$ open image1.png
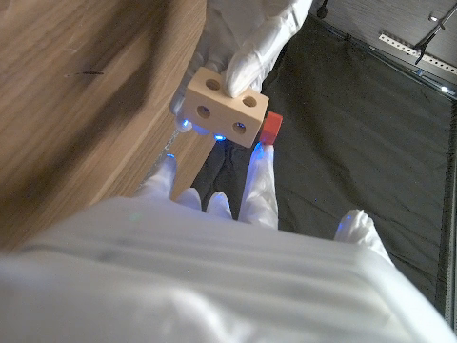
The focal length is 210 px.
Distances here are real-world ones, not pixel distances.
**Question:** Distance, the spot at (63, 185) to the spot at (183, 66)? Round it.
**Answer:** Approximately 0.22 m.

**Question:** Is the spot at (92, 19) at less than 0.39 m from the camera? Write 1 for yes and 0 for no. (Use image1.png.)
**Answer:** 1

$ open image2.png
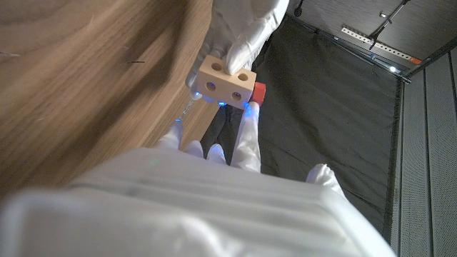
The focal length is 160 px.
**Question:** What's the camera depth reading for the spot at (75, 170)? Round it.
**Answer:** About 0.19 m.

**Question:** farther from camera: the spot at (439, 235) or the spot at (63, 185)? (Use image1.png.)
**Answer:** Looks like the spot at (439, 235).

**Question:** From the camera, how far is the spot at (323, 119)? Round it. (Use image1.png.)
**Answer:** About 0.78 m from the camera.

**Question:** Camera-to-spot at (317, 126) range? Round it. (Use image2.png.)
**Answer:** Roughly 0.75 m from the viewpoint.

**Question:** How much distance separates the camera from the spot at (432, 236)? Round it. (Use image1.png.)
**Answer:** 0.66 m.

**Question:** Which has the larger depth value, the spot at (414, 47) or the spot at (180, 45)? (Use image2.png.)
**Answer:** The spot at (414, 47) is deeper.

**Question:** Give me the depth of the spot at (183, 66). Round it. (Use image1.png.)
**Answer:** Roughly 0.33 m from the viewpoint.

